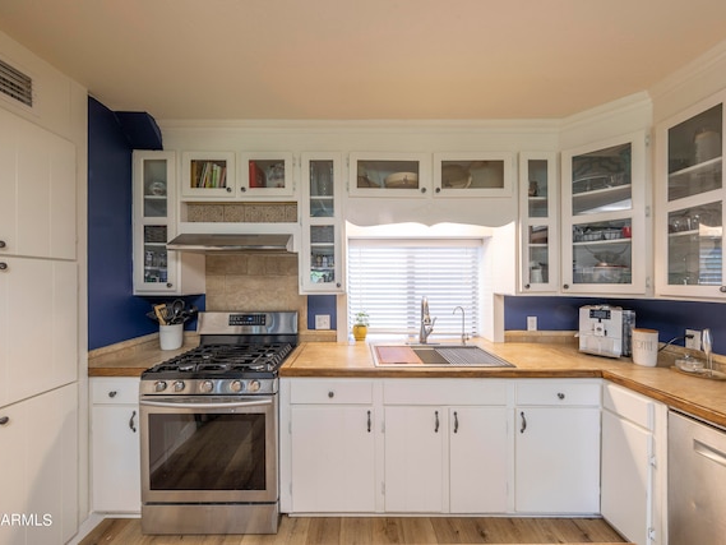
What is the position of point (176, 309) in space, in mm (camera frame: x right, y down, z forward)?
(-1344, 266, 2411)

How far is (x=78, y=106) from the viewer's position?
1840 mm

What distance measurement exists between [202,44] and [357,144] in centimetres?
102

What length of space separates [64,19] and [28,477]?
2010 millimetres

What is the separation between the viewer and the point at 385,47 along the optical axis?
1505mm

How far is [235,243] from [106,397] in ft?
3.67

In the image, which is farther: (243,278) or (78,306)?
(243,278)

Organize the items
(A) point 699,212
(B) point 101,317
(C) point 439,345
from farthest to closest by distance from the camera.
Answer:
(C) point 439,345 → (B) point 101,317 → (A) point 699,212

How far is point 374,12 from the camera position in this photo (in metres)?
1.31

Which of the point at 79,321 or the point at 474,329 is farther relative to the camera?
the point at 474,329

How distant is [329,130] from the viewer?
2242 mm

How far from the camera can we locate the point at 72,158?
1.79 meters

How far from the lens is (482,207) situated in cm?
223

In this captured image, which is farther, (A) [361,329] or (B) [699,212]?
(A) [361,329]

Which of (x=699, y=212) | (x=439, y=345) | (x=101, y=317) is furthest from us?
(x=439, y=345)

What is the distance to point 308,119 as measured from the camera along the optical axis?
2194mm

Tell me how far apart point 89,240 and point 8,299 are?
0.56m

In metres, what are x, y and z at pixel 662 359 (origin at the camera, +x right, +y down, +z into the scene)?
(1.85, 0.54, 2.01)

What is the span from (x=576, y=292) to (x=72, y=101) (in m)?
3.15

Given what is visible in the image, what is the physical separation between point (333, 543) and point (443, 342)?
1.43 metres

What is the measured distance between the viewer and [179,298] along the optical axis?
99.2 inches

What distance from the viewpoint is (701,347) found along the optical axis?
173cm

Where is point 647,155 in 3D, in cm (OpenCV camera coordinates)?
(162, -67, 186)
